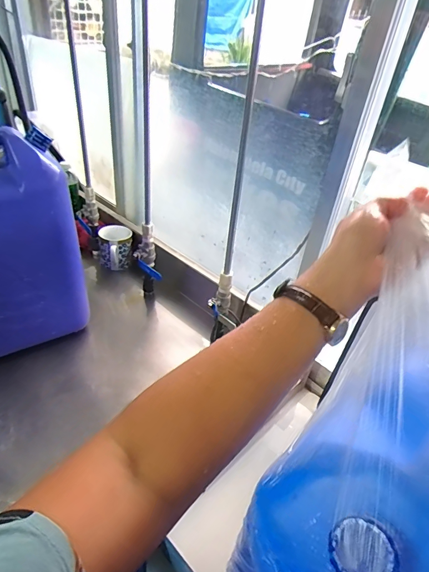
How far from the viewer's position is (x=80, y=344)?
0.812 m

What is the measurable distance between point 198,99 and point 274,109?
0.193 metres

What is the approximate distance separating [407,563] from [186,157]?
0.899m

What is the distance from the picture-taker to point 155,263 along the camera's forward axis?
0.937 meters

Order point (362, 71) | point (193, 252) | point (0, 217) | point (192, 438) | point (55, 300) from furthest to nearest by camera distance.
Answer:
point (193, 252)
point (55, 300)
point (0, 217)
point (362, 71)
point (192, 438)

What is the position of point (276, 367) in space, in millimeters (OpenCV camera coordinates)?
(47, 62, 286)

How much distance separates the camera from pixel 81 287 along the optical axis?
79.4cm

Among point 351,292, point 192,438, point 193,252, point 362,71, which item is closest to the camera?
point 192,438

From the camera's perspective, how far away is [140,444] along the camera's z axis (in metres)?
0.255

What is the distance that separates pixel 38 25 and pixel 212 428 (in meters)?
1.863

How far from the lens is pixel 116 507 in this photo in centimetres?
22.7

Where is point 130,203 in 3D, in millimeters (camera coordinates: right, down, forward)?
(-271, -264, 1207)

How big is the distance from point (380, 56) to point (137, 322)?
763 millimetres

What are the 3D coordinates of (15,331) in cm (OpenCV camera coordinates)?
(-39.1, 9.0, 73.0)

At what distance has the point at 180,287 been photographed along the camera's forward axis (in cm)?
101.6

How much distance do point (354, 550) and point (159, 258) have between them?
0.782m

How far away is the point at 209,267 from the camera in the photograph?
1.077 meters

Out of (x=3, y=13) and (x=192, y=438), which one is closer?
(x=192, y=438)

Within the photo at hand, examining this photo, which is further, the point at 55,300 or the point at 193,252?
the point at 193,252

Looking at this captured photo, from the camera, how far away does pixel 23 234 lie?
635 millimetres

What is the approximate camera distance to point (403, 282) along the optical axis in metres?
0.313

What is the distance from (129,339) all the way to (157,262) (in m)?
0.234
